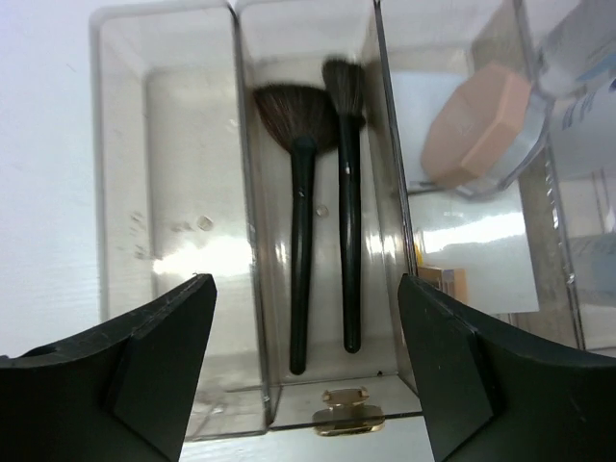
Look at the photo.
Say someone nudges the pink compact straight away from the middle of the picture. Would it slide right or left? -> right
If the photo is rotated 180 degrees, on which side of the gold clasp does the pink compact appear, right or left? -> left
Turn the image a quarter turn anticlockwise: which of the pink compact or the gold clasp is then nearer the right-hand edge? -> the gold clasp
